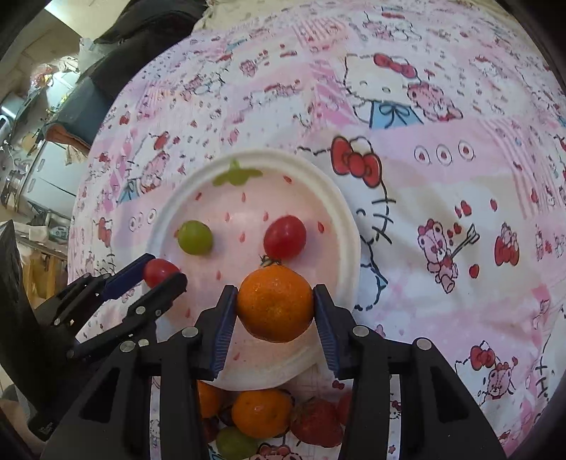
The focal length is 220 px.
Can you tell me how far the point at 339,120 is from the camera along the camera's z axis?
155 millimetres

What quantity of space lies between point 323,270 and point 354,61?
240 mm

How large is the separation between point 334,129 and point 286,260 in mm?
110

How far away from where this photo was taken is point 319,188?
15.4cm

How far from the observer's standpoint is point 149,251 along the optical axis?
0.196 meters

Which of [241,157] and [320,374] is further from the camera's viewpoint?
[241,157]

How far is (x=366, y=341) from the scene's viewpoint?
68 mm

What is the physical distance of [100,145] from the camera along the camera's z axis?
0.970ft

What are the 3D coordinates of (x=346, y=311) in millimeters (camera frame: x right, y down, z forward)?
(33, 35, 91)

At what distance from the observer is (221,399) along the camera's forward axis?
131mm

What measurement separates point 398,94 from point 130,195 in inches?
13.10

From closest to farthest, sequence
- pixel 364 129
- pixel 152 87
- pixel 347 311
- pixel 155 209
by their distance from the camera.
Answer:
pixel 347 311 < pixel 364 129 < pixel 155 209 < pixel 152 87

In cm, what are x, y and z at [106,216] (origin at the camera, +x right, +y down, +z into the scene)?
(-24.4, -2.7, 24.7)

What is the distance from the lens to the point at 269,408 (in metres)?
0.109

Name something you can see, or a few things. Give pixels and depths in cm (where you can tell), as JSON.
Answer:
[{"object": "small red tomato", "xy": [285, 237], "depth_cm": 15.1}, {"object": "orange mandarin", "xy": [275, 308], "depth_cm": 10.0}, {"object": "green grape", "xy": [195, 237], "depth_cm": 18.1}, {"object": "white strawberry-print plate", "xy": [339, 198], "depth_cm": 14.1}, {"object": "strawberry", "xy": [317, 421]}]

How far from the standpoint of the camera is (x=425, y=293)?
116 millimetres

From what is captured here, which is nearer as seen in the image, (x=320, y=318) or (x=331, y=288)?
(x=320, y=318)

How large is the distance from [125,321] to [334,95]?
25.2cm
